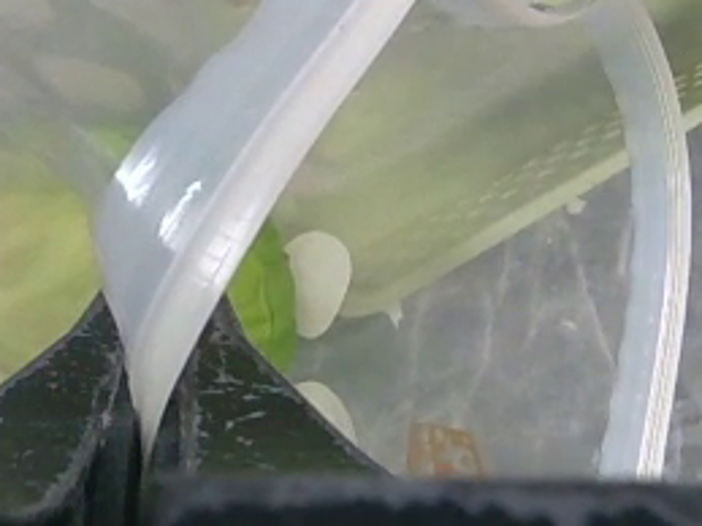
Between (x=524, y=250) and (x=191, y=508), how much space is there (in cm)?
39.1

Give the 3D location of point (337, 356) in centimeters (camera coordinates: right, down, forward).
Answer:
(-0.6, 3.3, 39.4)

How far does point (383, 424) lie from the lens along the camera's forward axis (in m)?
0.399

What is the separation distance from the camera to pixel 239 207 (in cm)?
11.1

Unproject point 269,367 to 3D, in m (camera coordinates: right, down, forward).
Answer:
(-0.008, 0.010, 0.109)

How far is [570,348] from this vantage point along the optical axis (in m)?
0.426

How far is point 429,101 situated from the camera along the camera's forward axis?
0.385m

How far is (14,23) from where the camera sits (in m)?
0.362

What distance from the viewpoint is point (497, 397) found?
1.361 ft

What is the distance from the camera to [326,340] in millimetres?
394

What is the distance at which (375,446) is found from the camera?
15.65 inches

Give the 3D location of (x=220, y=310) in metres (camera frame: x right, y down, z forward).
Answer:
(-0.015, 0.005, 0.126)

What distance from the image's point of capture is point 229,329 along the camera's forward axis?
11.9 centimetres
